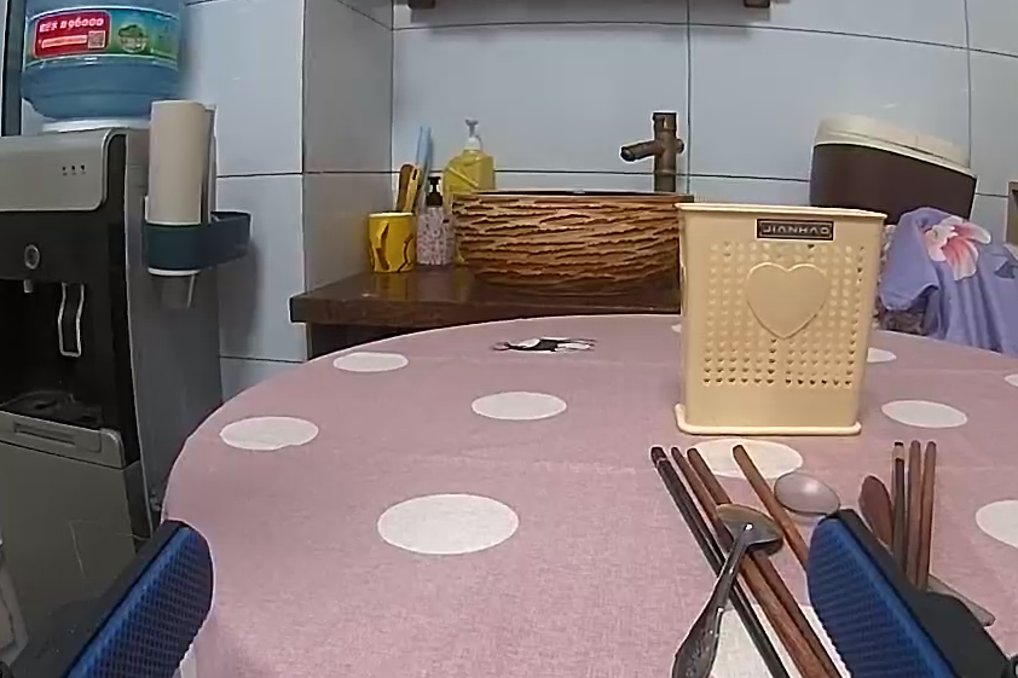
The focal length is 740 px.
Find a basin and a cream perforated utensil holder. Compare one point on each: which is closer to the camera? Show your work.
Basin: pixel (571, 243), depth ≈ 101.4 cm
Cream perforated utensil holder: pixel (780, 287), depth ≈ 46.6 cm
Compare the depths: 46.6 < 101.4
Closer to the camera: cream perforated utensil holder
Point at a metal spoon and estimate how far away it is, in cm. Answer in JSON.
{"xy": [692, 668], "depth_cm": 24.0}
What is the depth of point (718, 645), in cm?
25.6
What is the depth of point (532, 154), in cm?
142.9
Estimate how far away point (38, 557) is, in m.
0.983
